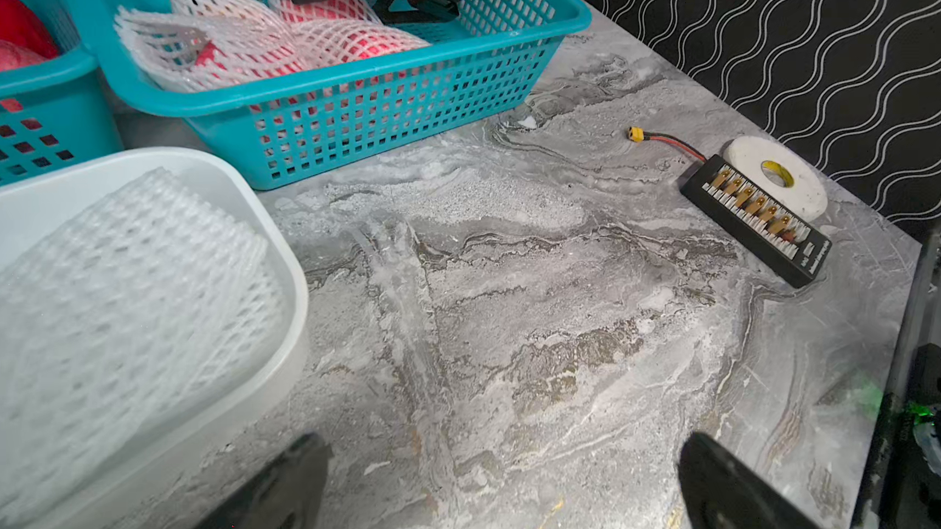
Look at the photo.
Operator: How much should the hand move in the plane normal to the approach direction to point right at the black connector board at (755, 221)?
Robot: 250 mm to the right, 57 mm down.
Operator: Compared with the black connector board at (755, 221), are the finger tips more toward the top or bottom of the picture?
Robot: Bottom.
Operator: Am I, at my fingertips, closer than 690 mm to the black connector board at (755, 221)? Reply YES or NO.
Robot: YES.
